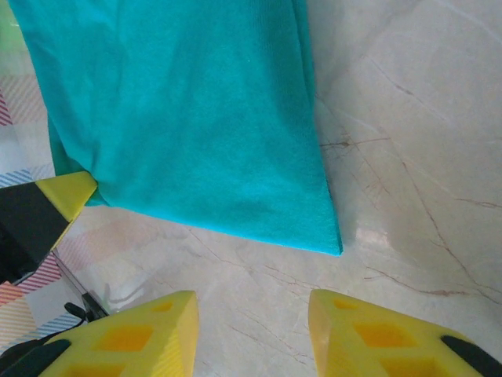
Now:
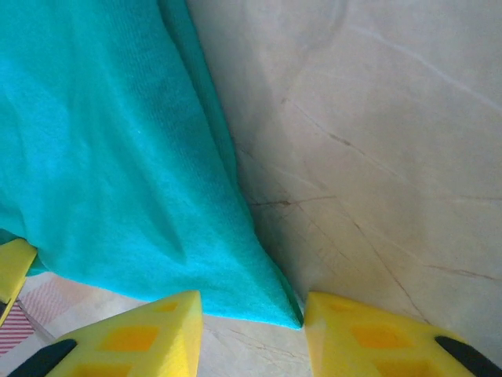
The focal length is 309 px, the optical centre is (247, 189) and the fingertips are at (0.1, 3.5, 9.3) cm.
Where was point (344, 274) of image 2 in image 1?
[384, 208]
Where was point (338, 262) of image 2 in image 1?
[380, 197]
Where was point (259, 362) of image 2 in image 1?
[286, 297]
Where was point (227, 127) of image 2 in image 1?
[313, 73]
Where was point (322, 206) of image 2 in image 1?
[377, 146]
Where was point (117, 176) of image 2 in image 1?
[209, 106]
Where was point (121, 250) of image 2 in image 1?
[192, 176]
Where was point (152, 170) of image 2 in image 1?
[247, 97]
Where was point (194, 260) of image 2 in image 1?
[262, 182]
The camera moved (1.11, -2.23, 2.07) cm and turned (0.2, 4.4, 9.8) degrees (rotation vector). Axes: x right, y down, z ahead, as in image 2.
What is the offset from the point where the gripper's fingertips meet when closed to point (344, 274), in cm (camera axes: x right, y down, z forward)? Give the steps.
In image 1: (384, 208)
Lens distortion: small
Without the rotation = (384, 208) rotated by (-0.2, -4.4, -9.8) degrees = (358, 188)
Parallax in y = 188 - 274 = -86 px
Pixels from centre = 188 - 189 = -1 px
Depth = (focal length * move down - pixels from centre * move ahead) / parallax = (309 * (-2.23) - (-1) * 2.07) / (-86) = (-689.07 - (-2.07)) / (-86) = -687 / (-86) = 8.0 cm
Right of the camera = (x - centre x) * depth / focal length = (344 - 247) * 8.0 / 309 = 2.5 cm
Down from the camera = (y - centre y) * depth / focal length = (274 - 189) * 8.0 / 309 = 2.2 cm
Offset = (right, down, depth) - fingertips = (2.5, 2.2, 8.0) - (0.1, 3.5, 9.3) = (2.4, -1.3, -1.3) cm
Would the fingertips close on that exact spot? maybe
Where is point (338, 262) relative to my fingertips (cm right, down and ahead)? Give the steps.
In image 1: (380, 197)
Lens distortion: small
Without the rotation = (380, 197) rotated by (-0.2, -4.4, -9.8) degrees = (352, 178)
Parallax in y = 178 - 262 = -84 px
Pixels from centre = 178 - 189 = -11 px
Depth = (focal length * move down - pixels from centre * move ahead) / parallax = (309 * (-2.23) - (-11) * 2.07) / (-84) = (-689.07 - (-22.77)) / (-84) = -666.3 / (-84) = 7.9 cm
Right of the camera = (x - centre x) * depth / focal length = (338 - 247) * 7.9 / 309 = 2.3 cm
Down from the camera = (y - centre y) * depth / focal length = (262 - 189) * 7.9 / 309 = 1.9 cm
Offset = (right, down, depth) - fingertips = (2.3, 1.9, 7.9) - (0.1, 3.5, 9.3) = (2.2, -1.6, -1.4) cm
Would the fingertips close on that exact spot? no
